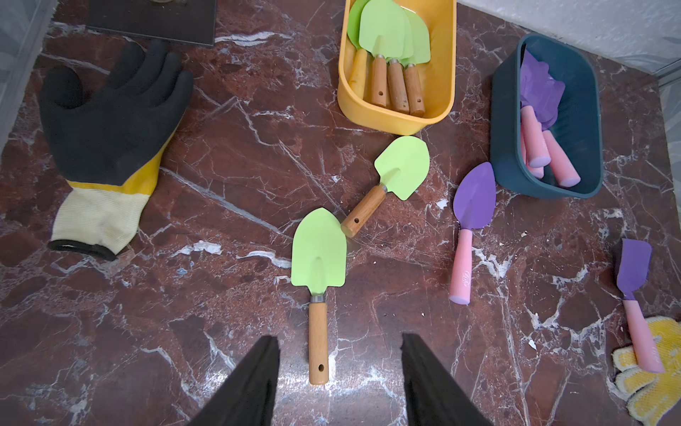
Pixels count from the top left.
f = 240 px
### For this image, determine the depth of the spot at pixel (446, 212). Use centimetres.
37.4

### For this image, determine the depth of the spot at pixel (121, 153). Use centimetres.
26.2

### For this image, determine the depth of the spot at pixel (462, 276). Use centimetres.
32.5

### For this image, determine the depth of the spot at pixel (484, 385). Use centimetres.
34.2

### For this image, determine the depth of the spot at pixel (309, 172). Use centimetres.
33.4

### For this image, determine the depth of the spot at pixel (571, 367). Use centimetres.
38.1

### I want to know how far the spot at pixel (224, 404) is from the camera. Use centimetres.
6.2

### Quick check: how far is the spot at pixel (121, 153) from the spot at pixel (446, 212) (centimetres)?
42.8

